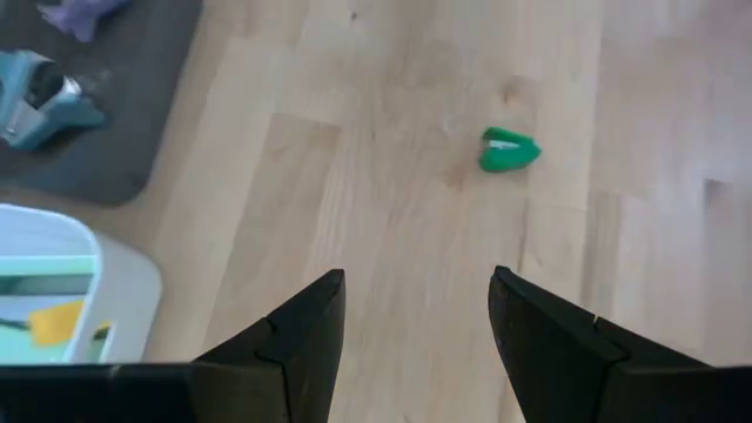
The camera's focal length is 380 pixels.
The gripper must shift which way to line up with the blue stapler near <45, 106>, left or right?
Left.
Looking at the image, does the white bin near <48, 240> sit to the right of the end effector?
No.
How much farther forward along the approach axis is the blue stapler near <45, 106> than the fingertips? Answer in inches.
That'd be 5.3 in.
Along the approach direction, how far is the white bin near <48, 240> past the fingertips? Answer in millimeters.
Roughly 69 mm ahead of the tips.
